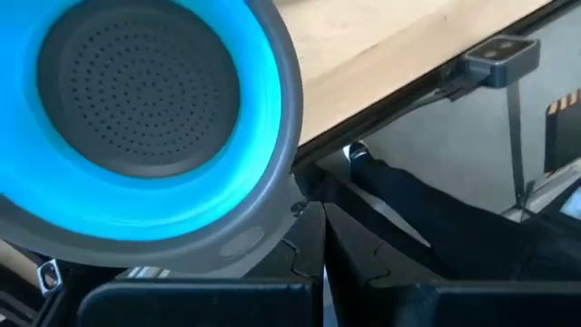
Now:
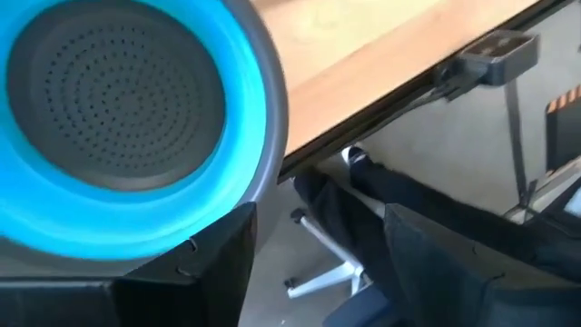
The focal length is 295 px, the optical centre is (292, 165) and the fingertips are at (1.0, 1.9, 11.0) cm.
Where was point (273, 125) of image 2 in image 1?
[288, 117]
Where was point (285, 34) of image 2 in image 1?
[300, 31]
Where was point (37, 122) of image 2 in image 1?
[64, 110]
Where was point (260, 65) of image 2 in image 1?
[278, 60]
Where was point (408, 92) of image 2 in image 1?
[413, 90]
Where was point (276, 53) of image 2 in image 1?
[293, 49]
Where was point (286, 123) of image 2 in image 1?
[300, 116]
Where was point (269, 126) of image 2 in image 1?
[284, 118]
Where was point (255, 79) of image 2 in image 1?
[272, 72]
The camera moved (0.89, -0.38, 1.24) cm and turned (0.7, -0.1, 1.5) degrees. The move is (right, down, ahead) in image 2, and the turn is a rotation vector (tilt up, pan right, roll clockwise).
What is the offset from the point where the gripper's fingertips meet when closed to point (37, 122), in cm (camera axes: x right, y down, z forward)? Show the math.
Same point in image 1: (64, 110)
Lens distortion: small
Without the rotation = (64, 110) rotated by (-0.7, 0.1, -1.5) degrees = (64, 120)
Shift in x = 64 − 37 = 27 px
Pixels from centre = 64 − 292 = -228 px
Depth = (focal length × move right − pixels from centre × move ahead) ÷ shift = (295 × 0.89 − (-228) × 1.24) ÷ 27 = (262.55 − (-282.72)) ÷ 27 = 545.27 ÷ 27 = 20.2 cm
Right of the camera ≈ -17.7 cm
Down from the camera ≈ -3.0 cm
Offset = (right, down, depth) − fingertips = (-17.7, -3.0, 20.2) − (1.0, 1.9, 11.0) = (-18.7, -4.9, 9.2) cm
Between the fingers? no
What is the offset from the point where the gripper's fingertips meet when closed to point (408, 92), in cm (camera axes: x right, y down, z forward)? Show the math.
Same point in image 1: (413, 90)
Lens distortion: small
Without the rotation = (413, 90) rotated by (-0.7, 0.1, -1.5) degrees = (411, 91)
Shift in x = 411 − 408 = 3 px, too small to triangulate
Depth by eye ≈ 29.3 cm
Right of the camera ≈ 11.6 cm
Down from the camera ≈ -7.4 cm
Offset = (right, down, depth) − fingertips = (11.6, -7.4, 29.3) − (1.0, 1.9, 11.0) = (10.6, -9.3, 18.3) cm
Between the fingers? no
